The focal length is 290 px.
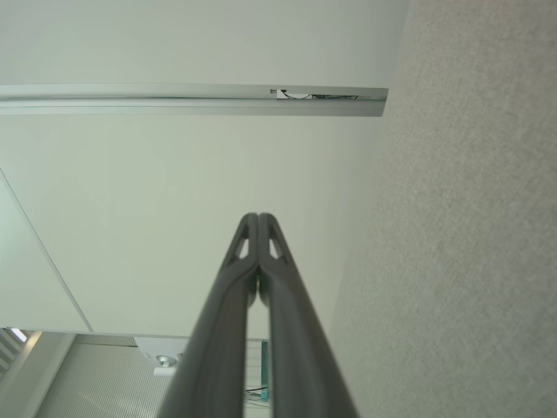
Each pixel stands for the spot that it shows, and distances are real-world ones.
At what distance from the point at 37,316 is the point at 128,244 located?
675mm

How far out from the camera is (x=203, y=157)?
2.327 ft

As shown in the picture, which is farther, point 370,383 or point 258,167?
point 258,167

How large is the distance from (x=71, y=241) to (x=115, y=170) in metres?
0.352

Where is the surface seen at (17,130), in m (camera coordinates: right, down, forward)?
(-0.648, -0.194, 0.646)

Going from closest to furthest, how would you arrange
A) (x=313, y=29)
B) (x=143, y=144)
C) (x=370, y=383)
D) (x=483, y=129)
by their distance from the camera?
1. (x=483, y=129)
2. (x=370, y=383)
3. (x=313, y=29)
4. (x=143, y=144)

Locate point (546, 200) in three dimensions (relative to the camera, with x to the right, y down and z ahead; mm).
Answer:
(131, -4, 141)

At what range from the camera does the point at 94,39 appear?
21.26 inches

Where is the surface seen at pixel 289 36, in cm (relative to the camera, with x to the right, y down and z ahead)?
(2.1, -34.3, 55.7)

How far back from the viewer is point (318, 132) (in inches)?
26.68

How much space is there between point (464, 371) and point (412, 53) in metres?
0.278

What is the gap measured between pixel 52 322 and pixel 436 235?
1.497 meters

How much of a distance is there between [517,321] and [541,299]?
2.0cm

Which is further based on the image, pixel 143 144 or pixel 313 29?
pixel 143 144

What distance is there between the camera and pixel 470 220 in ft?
0.625

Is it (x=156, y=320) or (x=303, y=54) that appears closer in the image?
(x=303, y=54)

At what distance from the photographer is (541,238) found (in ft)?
0.469

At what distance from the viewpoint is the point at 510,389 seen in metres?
0.158

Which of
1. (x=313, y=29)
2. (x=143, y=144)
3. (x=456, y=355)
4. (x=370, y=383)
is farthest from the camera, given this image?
(x=143, y=144)

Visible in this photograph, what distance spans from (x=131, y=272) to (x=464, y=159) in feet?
3.395

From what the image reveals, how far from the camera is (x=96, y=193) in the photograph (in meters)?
0.766

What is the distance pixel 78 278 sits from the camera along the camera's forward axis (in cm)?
98.4

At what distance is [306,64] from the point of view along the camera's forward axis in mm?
589
